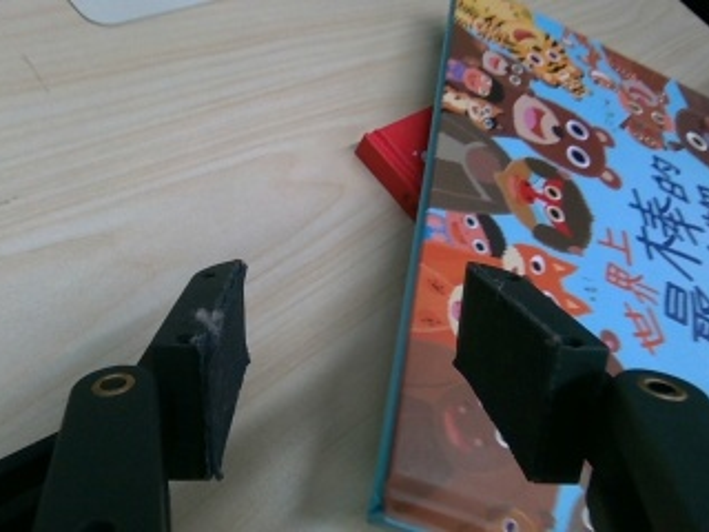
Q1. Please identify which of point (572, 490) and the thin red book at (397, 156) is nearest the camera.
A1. Point (572, 490).

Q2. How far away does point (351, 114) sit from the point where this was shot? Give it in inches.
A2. 8.5 in.

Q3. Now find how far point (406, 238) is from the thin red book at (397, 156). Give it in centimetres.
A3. 3.4 cm.

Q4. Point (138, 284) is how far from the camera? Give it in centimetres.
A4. 14.1 cm.

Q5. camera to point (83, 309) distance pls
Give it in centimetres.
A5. 13.2 cm.

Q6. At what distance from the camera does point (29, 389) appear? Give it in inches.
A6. 4.6 in.

